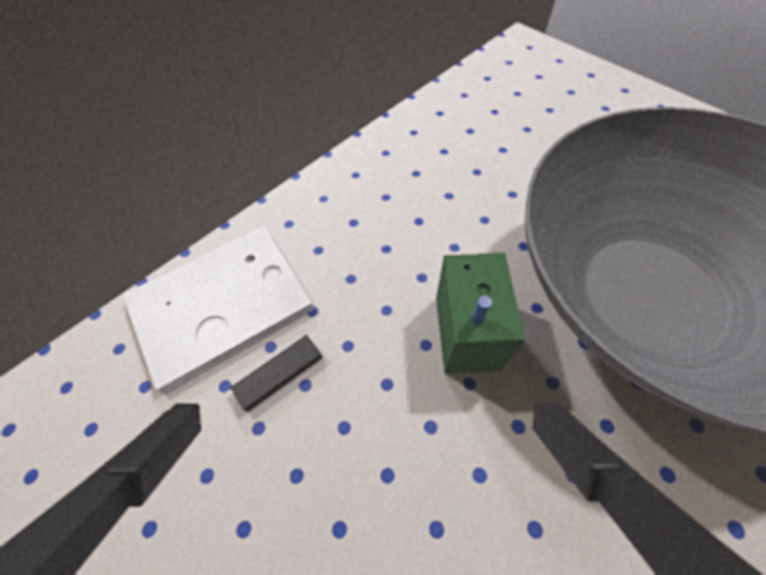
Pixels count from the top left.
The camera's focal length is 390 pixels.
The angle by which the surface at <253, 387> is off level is 0 deg.
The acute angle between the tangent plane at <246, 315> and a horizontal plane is 0 deg.
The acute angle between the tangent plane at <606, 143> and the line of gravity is 29 deg.
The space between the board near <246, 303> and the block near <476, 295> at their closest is 9.9 cm.
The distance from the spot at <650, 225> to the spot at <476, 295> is 19.7 cm.
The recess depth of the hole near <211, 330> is 0.3 cm.
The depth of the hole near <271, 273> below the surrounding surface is 0.4 cm.
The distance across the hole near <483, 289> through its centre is 0.9 cm.
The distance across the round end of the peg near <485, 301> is 0.7 cm.
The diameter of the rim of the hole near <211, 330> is 2.6 cm.
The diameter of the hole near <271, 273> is 1.7 cm.
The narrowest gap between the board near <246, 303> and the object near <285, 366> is 2.1 cm.
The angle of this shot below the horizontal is 61 deg.
